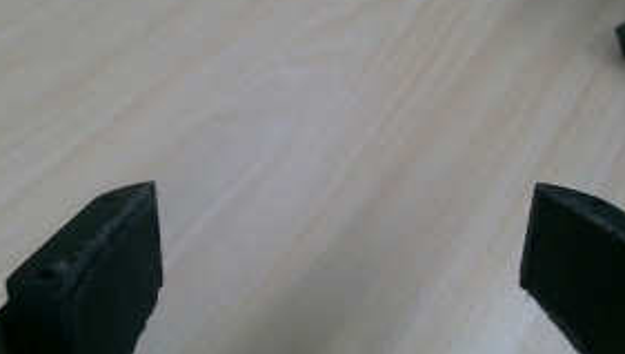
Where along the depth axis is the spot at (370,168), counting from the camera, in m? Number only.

0.208

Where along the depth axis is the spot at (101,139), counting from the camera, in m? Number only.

0.200

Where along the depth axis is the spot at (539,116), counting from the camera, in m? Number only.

0.232

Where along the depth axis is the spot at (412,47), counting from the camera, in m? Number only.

0.244

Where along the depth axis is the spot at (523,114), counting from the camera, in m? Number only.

0.232

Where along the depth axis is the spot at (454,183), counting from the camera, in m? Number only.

0.209

